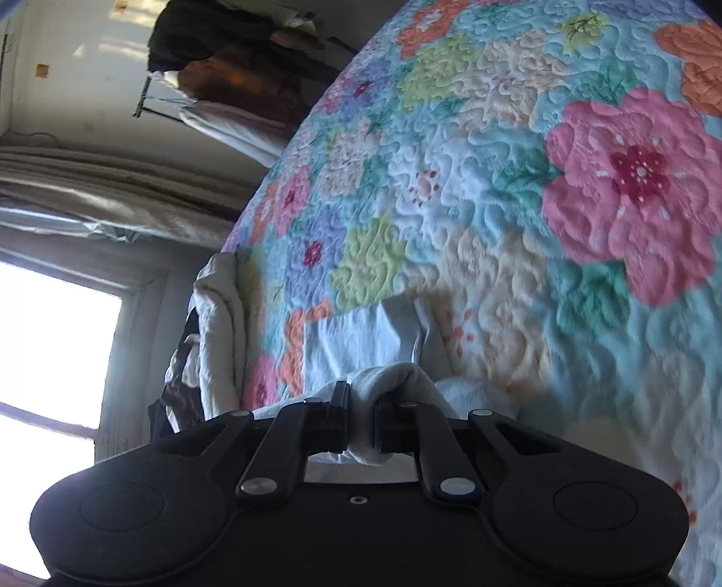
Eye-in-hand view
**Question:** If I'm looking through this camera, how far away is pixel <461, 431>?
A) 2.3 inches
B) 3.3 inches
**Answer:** B

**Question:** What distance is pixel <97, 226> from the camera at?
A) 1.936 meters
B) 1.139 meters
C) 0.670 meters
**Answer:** B

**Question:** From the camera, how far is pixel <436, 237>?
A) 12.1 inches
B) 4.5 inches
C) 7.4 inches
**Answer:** A

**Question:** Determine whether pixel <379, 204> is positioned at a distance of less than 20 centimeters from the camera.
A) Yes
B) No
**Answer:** B

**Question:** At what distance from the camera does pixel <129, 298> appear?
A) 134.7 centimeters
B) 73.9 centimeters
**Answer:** A

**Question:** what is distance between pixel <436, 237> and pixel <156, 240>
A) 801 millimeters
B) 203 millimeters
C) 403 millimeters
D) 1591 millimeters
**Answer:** D

